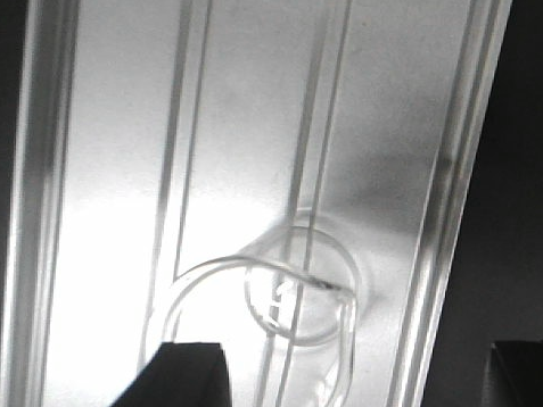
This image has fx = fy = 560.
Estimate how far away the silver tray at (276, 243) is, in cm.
19.5
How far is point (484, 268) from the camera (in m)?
0.187
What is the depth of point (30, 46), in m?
0.197
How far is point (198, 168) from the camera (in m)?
0.192
